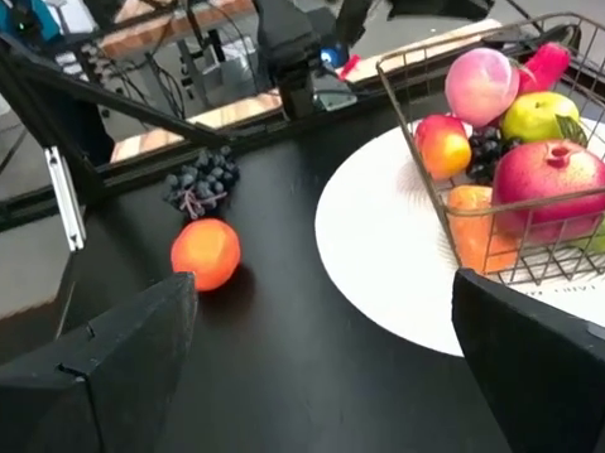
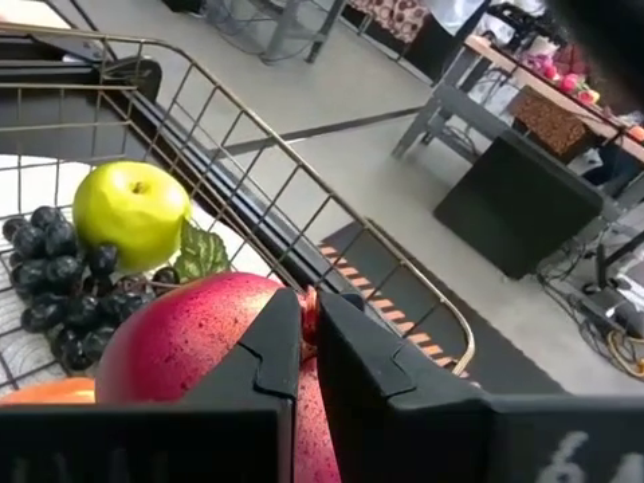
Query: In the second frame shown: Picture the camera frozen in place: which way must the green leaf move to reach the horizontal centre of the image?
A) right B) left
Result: A
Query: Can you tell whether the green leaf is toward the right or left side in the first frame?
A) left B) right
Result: B
